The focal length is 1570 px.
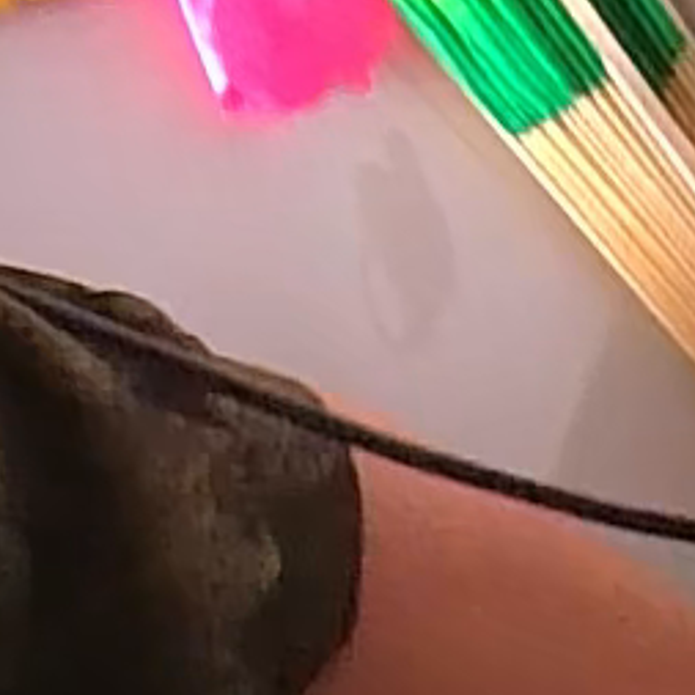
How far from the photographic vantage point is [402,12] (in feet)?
1.590

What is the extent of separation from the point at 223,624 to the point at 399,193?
26.3 cm

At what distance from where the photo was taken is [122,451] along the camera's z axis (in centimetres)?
27.4

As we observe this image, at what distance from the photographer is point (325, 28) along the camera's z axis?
0.492 m

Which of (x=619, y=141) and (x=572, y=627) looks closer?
(x=572, y=627)

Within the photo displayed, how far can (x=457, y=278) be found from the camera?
53.8cm

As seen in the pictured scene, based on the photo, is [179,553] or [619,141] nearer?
[179,553]

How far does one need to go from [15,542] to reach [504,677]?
0.103 meters

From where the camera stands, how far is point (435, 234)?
52.8cm

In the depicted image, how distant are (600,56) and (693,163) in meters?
0.041

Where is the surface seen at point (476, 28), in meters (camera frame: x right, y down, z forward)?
(0.039, -0.095, 0.466)

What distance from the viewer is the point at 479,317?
0.546 m

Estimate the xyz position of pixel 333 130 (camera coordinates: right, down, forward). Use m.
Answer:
(-0.004, -0.070, 0.507)

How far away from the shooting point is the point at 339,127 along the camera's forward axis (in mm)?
505

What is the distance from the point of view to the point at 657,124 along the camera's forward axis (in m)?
0.453

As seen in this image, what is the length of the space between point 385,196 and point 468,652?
0.778 ft

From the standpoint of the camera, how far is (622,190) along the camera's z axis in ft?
1.497

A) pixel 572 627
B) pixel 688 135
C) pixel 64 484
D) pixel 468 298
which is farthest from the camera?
pixel 468 298

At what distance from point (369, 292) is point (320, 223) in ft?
0.105

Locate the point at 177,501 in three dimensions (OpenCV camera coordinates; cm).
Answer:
(-3.0, 2.7, 27.5)

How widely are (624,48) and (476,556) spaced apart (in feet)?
0.675

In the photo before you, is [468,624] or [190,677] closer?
[190,677]

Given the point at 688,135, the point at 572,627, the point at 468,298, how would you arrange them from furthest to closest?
the point at 468,298 → the point at 688,135 → the point at 572,627
